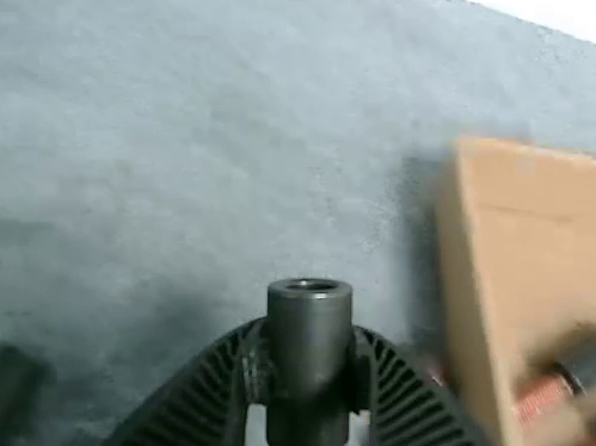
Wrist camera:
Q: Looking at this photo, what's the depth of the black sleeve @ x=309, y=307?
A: 11.1 centimetres
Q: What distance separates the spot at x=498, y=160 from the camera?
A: 23.3 centimetres
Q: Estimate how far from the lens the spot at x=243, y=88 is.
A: 28.5 centimetres
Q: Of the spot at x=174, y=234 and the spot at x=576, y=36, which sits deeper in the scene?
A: the spot at x=576, y=36
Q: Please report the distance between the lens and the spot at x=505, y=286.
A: 22.7 centimetres
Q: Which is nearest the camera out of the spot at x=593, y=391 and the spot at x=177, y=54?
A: the spot at x=593, y=391
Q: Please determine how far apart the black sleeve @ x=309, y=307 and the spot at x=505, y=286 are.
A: 14.6 centimetres
